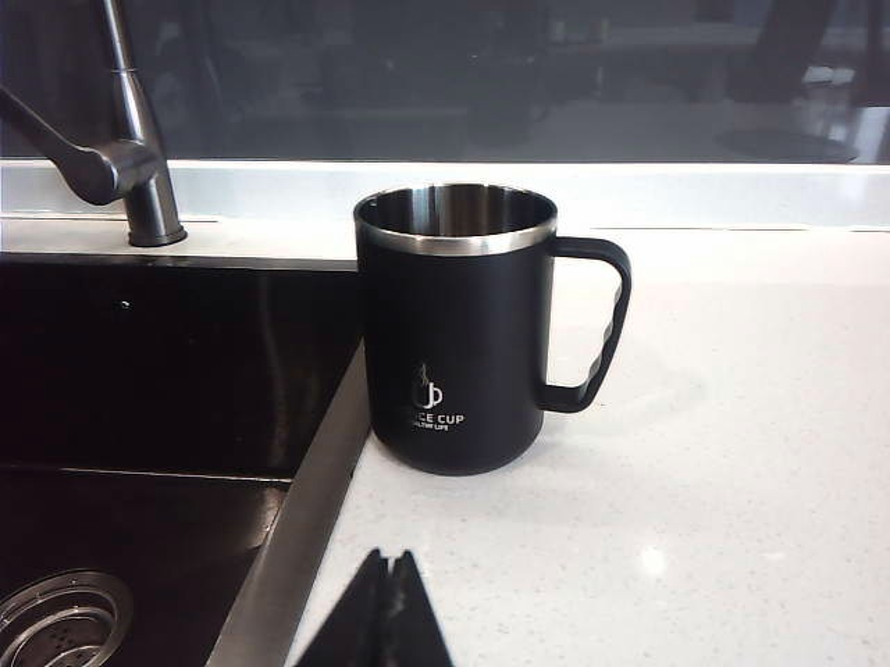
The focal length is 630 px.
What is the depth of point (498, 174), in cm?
58.7
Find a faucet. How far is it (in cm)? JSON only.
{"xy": [125, 167], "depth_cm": 50.3}
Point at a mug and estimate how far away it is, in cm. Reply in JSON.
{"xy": [455, 257], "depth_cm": 22.3}
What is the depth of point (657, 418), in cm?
31.2
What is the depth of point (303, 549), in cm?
23.2
